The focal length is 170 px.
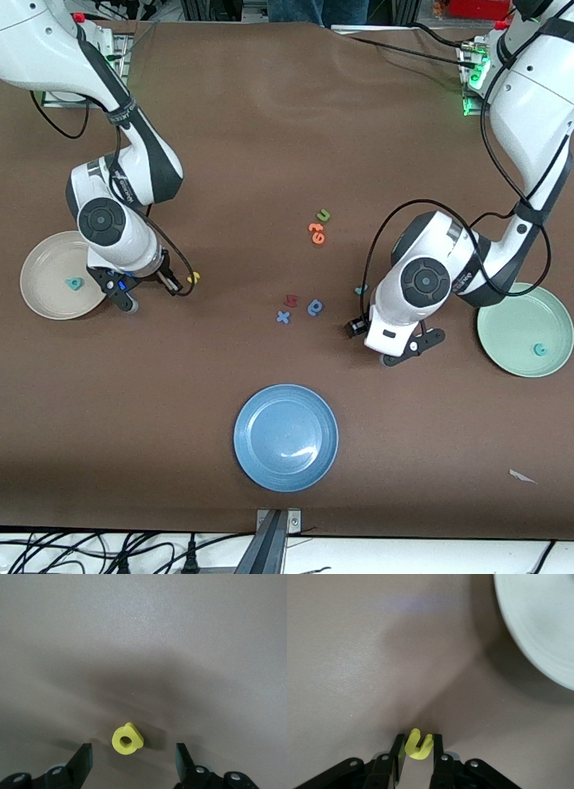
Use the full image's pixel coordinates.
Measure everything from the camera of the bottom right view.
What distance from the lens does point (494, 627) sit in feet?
0.458

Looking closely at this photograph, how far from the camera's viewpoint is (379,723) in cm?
15.5

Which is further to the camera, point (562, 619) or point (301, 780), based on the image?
point (301, 780)

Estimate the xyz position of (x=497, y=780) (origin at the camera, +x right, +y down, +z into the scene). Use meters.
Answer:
(0.036, 0.054, 0.095)

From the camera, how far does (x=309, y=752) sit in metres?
0.159

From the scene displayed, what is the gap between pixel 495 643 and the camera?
14.2 centimetres

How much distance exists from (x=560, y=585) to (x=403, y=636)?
0.126 metres

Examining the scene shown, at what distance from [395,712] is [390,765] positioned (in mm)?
51

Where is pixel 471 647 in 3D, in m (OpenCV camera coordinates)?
(0.032, -0.029, 0.142)

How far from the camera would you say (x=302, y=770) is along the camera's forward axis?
0.532 ft

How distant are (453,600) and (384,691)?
0.093 m

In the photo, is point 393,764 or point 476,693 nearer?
point 393,764

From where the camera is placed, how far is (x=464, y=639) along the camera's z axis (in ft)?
0.463

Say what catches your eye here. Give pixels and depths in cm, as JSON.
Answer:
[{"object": "brown table", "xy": [367, 654], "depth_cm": 14.2}, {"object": "beige plate", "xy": [538, 632], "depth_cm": 13.3}]

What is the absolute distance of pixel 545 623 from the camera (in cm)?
13.3

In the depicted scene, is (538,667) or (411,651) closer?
(538,667)

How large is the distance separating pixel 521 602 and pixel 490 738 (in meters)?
0.118

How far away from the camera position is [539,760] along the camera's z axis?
167 mm
